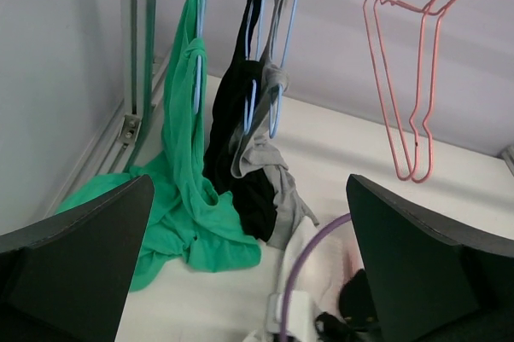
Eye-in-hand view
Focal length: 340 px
| lateral correction for the gray garment located at (246, 154) | Left |
| the gray garment located at (246, 154) forward separation from the fingertips along the tool axis | 0.26 meters |
